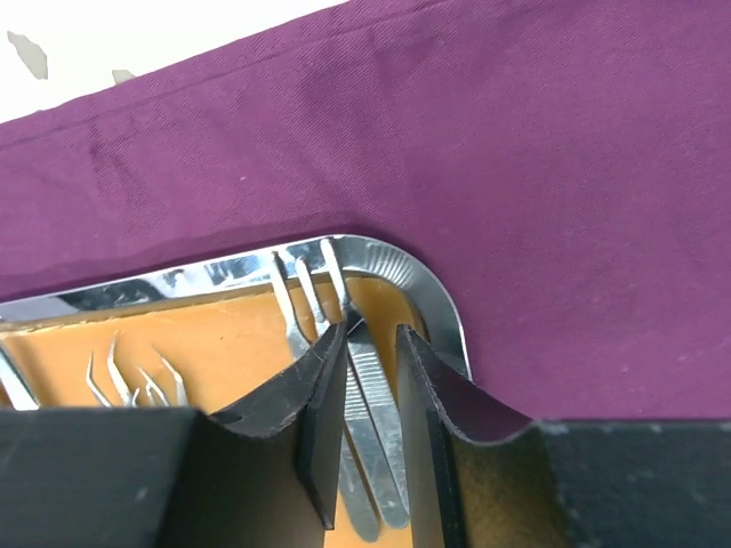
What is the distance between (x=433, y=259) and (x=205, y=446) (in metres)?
0.12

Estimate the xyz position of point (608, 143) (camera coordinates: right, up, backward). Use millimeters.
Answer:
(68, 40, -130)

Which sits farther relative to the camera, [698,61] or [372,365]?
[372,365]

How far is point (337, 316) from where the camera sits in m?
0.16

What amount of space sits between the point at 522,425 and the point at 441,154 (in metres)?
0.09

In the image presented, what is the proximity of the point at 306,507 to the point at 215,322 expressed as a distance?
11.0 cm

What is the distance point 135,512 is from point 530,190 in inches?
5.24

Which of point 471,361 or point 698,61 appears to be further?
point 471,361

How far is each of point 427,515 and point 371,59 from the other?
12.1 cm

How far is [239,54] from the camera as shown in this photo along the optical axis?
0.14m

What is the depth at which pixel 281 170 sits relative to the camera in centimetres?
15.1

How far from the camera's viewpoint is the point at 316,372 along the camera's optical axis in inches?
3.95

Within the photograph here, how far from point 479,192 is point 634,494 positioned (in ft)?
0.39

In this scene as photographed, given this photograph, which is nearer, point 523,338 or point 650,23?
point 650,23

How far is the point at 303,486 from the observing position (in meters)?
0.07

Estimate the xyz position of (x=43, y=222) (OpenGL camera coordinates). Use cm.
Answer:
(-13.0, 2.3, -17.5)

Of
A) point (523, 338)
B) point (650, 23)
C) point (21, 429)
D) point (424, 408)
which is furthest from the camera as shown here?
point (523, 338)

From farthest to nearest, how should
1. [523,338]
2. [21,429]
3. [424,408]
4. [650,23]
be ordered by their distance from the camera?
[523,338], [650,23], [424,408], [21,429]

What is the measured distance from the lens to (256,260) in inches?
6.07

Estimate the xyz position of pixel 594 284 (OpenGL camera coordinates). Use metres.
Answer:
(0.071, -0.001, -0.144)

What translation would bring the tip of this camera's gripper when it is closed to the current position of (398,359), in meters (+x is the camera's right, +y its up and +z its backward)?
(0.009, -0.008, -0.002)

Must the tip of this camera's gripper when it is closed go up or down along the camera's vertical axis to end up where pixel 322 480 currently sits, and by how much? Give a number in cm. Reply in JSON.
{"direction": "down", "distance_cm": 2.5}

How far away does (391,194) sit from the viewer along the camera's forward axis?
0.15 meters

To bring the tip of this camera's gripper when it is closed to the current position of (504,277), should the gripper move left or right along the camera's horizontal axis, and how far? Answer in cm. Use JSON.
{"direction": "right", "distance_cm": 4.4}

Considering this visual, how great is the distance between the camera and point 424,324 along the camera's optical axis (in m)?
0.15

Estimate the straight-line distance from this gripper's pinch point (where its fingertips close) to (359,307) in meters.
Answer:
0.01

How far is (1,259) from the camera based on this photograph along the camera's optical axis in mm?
184
